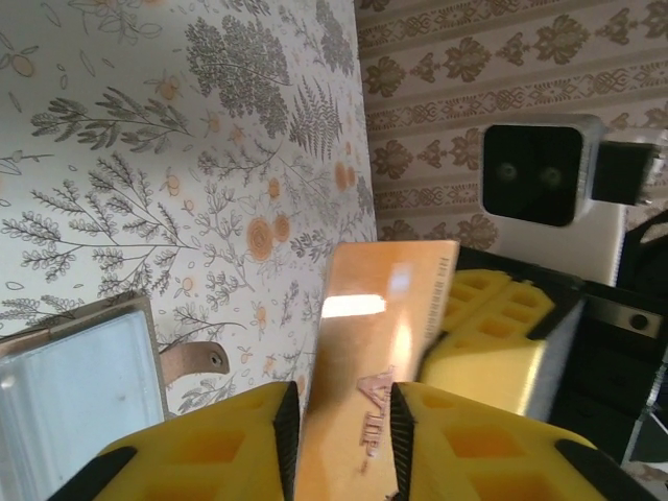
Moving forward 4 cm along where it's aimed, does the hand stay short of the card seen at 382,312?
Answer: no
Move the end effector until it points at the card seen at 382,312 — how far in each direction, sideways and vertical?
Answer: 1.0 cm to the right, 1.1 cm up
